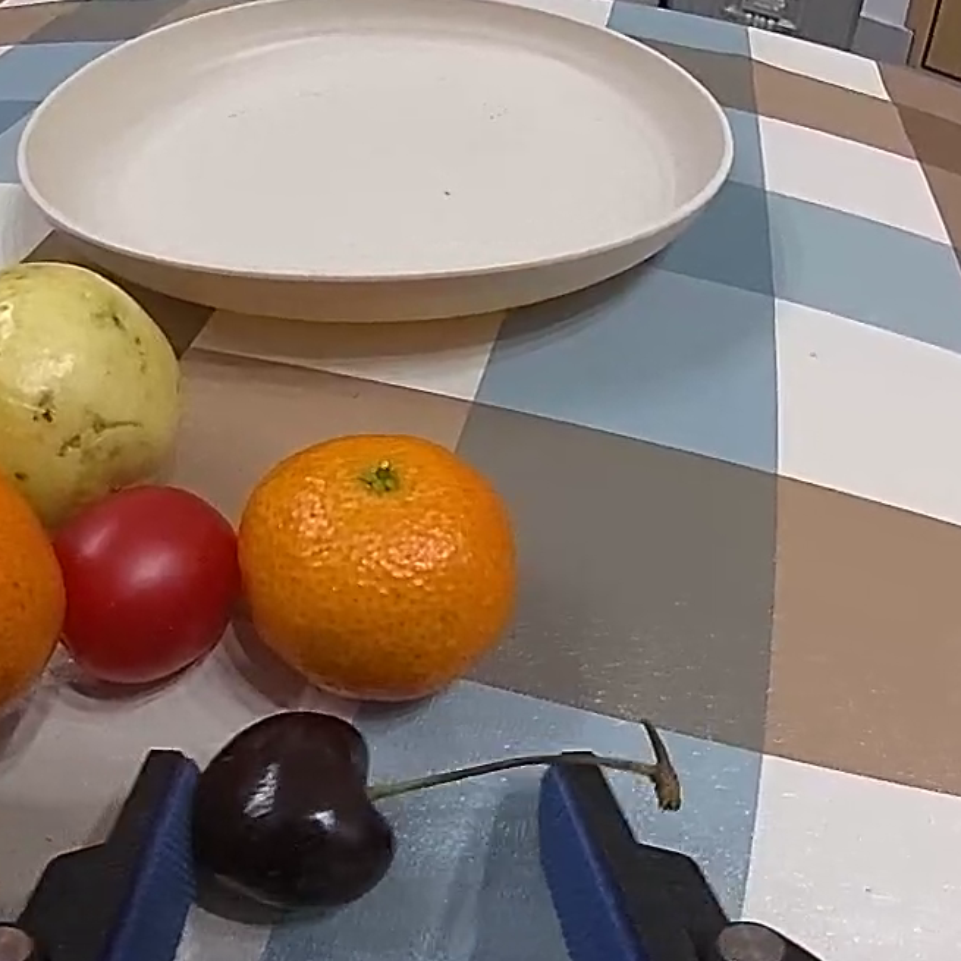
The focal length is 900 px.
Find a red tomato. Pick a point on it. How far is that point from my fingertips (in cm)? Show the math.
Where the fingertips would meet: at (377, 805), depth ≈ 12.9 cm
Red tomato: at (145, 603), depth ≈ 14.8 cm
Forward = object depth − fingertip depth = 14.8 − 12.9 = 1.9 cm
Right of the fingertips ≈ -3.9 cm
Down from the fingertips ≈ -2.9 cm
Straight-line distance = √(forward² + right² + down²) = √(1.9² + (-3.9)² + (-2.9)²) = 5.2 cm
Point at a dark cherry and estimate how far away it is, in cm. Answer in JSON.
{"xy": [292, 820], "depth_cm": 12.7}
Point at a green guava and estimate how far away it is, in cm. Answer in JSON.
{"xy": [43, 388], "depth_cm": 14.9}
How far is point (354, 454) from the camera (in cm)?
15.2
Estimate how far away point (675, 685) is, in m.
0.162
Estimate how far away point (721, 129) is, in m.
0.243
